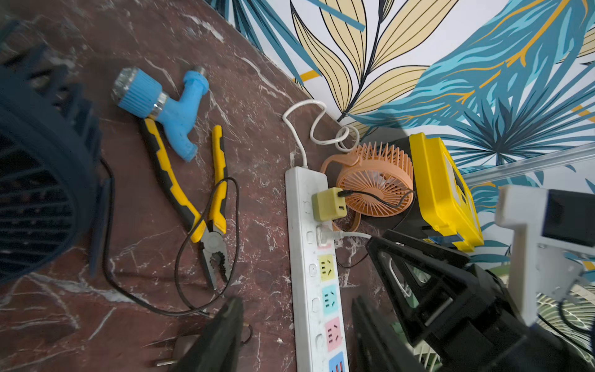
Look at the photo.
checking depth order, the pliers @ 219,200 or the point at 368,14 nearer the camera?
pliers @ 219,200
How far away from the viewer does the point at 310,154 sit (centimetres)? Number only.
40.5
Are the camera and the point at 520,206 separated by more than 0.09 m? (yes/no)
yes
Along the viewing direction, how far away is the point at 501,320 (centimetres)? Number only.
13.0
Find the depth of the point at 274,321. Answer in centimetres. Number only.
27.0
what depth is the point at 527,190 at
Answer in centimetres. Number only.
14.7
